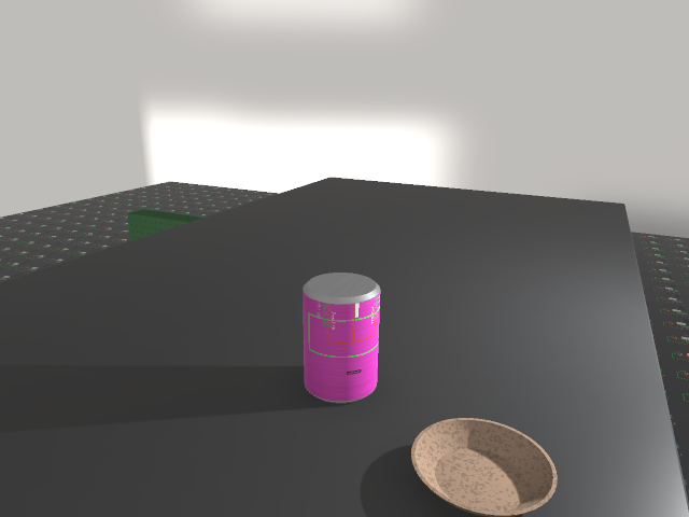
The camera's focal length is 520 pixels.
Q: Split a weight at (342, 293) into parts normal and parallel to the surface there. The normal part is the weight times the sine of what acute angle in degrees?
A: 88°
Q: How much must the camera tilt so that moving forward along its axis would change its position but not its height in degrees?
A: 18°
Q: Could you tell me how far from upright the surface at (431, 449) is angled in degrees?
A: 47°
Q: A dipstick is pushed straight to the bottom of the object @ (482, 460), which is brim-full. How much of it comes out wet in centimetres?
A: 1.6 centimetres
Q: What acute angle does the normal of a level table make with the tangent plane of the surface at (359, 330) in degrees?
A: 0°
